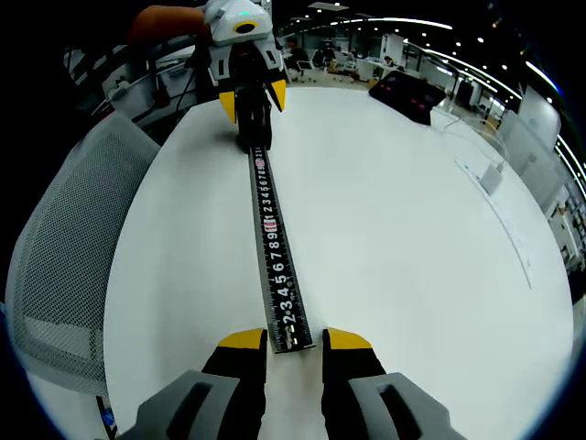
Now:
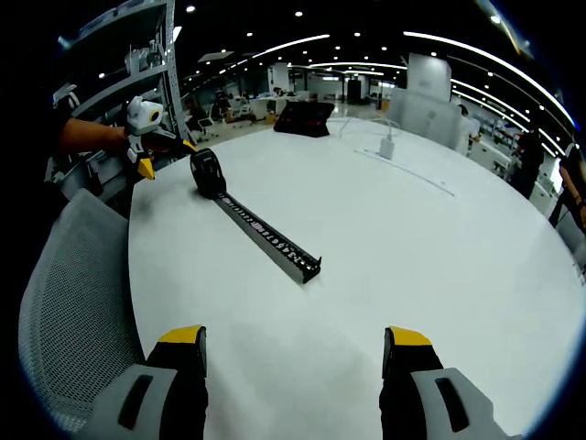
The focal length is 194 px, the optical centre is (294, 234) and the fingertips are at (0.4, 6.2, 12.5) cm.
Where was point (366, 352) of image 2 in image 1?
out of view
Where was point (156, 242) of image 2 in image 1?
[165, 192]
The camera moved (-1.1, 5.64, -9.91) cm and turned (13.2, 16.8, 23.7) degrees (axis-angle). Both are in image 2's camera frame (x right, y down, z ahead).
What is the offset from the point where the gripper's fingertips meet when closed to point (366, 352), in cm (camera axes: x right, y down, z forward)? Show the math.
Same point in image 1: out of view, so can't triangulate
Estimated depth ≈ 13.8 cm
Right of the camera ≈ 6.2 cm
Down from the camera ≈ 10.3 cm
Offset = (right, down, depth) − fingertips = (6.2, 10.3, 13.8) − (0.4, 6.2, 12.5) = (5.8, 4.1, 1.3) cm
Is that point where the fingertips would close? no
